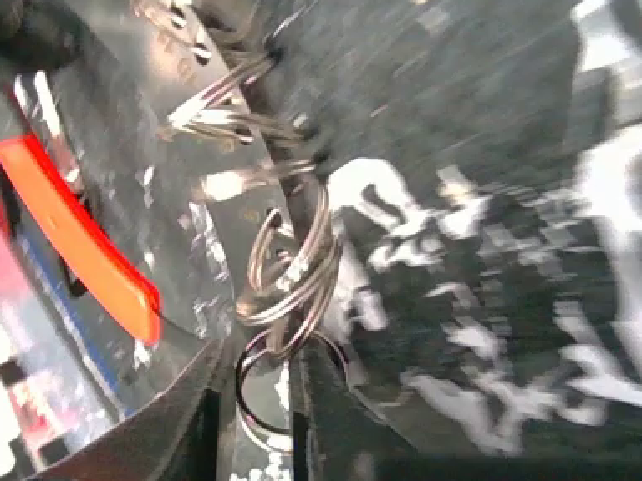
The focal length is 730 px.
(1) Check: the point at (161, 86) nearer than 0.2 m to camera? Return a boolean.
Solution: True
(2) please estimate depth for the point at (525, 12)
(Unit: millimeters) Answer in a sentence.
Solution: The point at (525, 12) lies at roughly 80 mm from the camera.
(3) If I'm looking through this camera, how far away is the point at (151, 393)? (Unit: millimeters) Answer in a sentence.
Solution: The camera is separated from the point at (151, 393) by 307 mm.
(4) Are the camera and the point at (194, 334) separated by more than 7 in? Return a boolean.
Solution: True
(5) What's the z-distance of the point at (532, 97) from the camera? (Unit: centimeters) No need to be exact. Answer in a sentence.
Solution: The point at (532, 97) has a depth from the camera of 8 cm.
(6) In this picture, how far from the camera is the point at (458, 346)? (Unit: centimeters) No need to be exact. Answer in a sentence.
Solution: From the viewpoint of this photo, the point at (458, 346) is 11 cm away.
